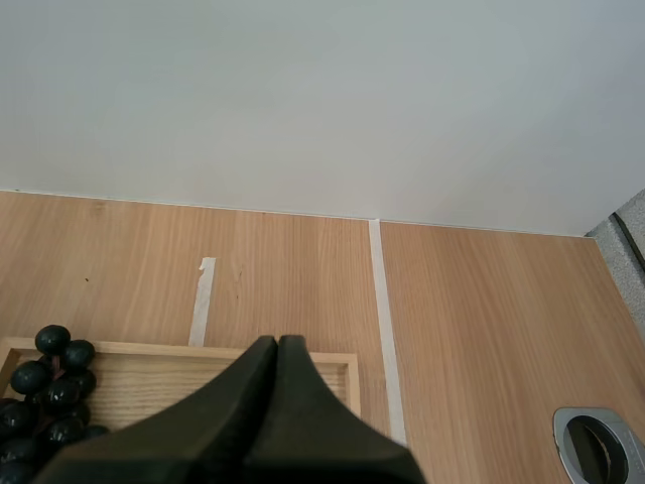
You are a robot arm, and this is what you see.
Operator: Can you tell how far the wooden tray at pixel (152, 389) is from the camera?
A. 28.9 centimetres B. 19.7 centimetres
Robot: A.
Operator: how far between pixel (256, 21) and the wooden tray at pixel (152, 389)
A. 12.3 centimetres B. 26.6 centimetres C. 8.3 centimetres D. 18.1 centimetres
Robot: B.
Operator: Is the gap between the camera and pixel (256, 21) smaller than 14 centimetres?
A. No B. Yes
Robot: A.
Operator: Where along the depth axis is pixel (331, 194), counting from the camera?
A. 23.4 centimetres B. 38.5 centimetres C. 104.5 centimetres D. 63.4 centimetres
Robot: B.
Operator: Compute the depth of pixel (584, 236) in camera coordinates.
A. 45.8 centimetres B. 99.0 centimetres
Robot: A.
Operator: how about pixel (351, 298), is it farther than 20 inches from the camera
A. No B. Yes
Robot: A.
